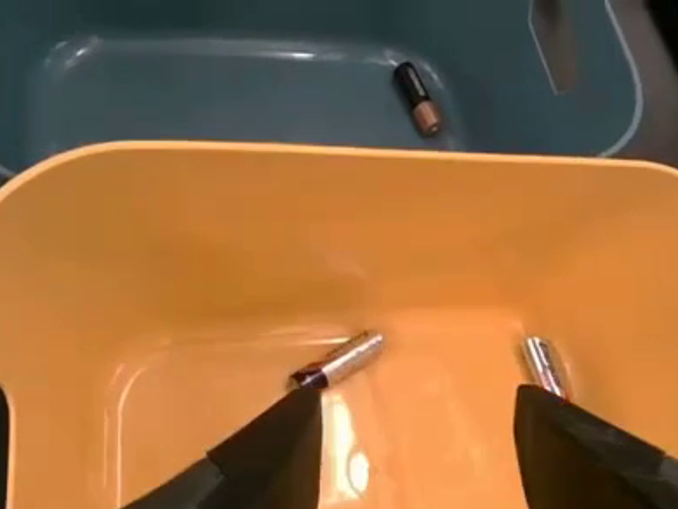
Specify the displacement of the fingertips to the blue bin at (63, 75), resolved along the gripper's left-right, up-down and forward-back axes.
6.7 inches left; 2.8 inches up; 9.2 inches forward

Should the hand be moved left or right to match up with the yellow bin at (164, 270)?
left

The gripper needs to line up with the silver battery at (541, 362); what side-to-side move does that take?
3.4 inches right

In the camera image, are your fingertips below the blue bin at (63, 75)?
yes

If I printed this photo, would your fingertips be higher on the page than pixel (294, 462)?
yes

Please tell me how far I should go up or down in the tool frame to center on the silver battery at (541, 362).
2.8 inches down

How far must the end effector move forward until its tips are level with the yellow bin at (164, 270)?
4.5 inches

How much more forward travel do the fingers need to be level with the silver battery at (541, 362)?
6.9 inches

